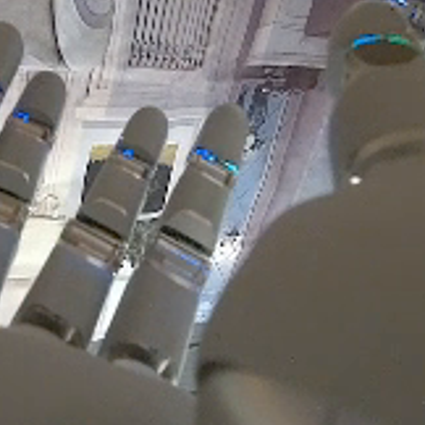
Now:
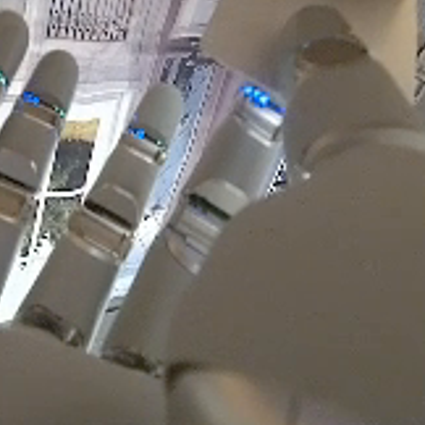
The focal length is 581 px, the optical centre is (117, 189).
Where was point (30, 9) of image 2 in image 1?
[114, 39]
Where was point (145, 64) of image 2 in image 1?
[221, 90]
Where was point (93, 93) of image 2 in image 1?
[171, 118]
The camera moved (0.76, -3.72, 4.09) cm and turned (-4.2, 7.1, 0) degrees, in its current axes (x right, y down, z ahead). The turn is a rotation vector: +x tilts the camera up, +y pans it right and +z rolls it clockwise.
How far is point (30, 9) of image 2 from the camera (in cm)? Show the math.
Match in image 1: (114, 39)
Lens distortion: small, but non-square pixels can throw off triangulation
Depth by eye ~ 76.0 cm
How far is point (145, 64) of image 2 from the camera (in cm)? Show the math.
Match in image 1: (221, 90)
Lens distortion: small, but non-square pixels can throw off triangulation
Depth by eye ~ 92.4 cm
